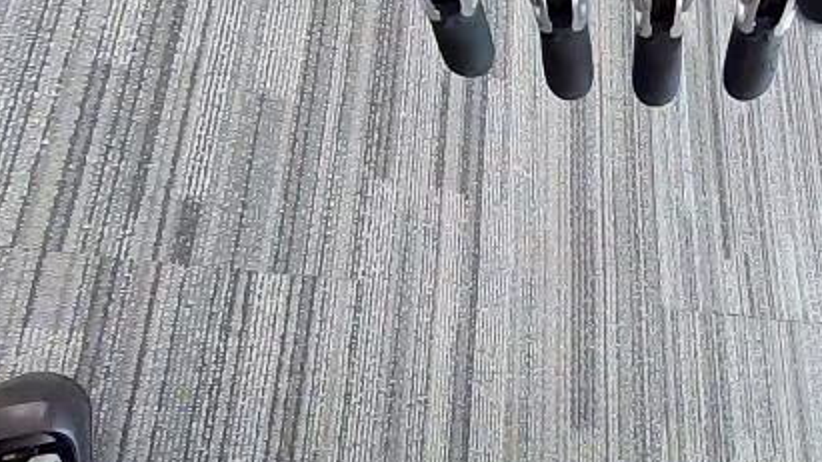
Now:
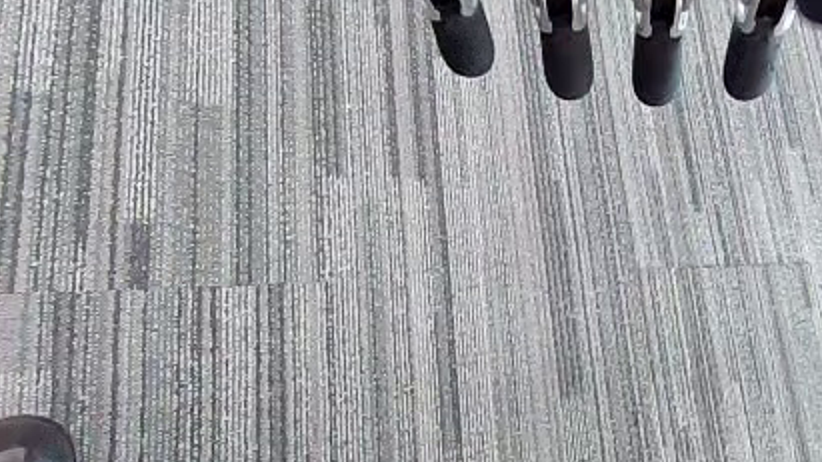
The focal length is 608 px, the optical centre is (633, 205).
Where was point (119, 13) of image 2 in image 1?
[204, 2]
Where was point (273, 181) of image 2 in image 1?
[322, 176]
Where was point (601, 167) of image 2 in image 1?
[636, 202]
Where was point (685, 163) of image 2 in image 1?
[719, 208]
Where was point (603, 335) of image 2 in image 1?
[620, 370]
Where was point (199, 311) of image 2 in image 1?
[233, 292]
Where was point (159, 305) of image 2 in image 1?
[196, 281]
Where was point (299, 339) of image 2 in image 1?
[324, 333]
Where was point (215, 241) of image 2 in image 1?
[259, 226]
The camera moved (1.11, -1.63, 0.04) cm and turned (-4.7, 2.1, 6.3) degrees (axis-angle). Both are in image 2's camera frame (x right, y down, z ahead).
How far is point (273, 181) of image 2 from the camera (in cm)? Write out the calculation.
In image 1: (322, 176)
Lens distortion: small
Without the rotation = (322, 176) rotated by (4.7, -2.1, -6.3) degrees = (288, 161)
Disparity in y = 161 − 181 = -20 px
Pixels from centre = 161 − 205 = -44 px
Depth = (focal length × move down − pixels from centre × move ahead) / disparity = (608 × (-1.63) − (-44) × 0.04) / (-20) = (-991.04 − (-1.76)) / (-20) = -989.28 / (-20) = 49.5 cm
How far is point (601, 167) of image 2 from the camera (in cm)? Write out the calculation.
In image 1: (636, 202)
Lens distortion: small
Without the rotation = (636, 202) rotated by (4.7, -2.1, -6.3) degrees = (611, 153)
Disparity in y = 153 − 167 = -14 px
Pixels from centre = 153 − 205 = -52 px
Depth = (focal length × move down − pixels from centre × move ahead) / disparity = (608 × (-1.63) − (-52) × 0.04) / (-14) = (-991.04 − (-2.08)) / (-14) = -988.96 / (-14) = 70.6 cm
